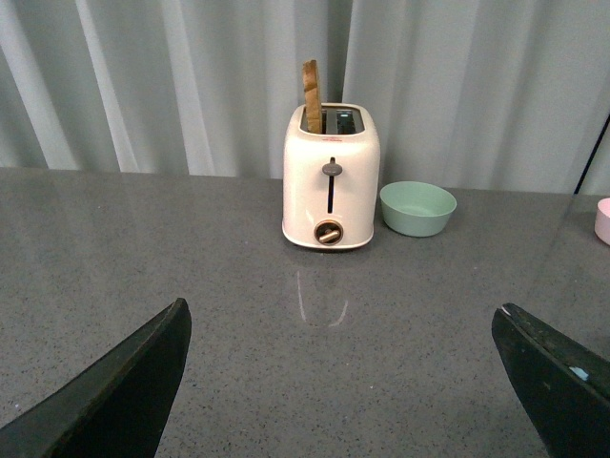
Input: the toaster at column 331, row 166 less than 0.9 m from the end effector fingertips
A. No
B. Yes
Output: B.
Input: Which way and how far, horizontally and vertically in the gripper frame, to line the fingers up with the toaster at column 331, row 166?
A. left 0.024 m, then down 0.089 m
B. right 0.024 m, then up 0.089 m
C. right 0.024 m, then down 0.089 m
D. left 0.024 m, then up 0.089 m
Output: C.
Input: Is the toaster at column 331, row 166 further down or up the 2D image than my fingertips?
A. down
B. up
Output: B.
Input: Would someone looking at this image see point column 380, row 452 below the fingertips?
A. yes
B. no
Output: A.
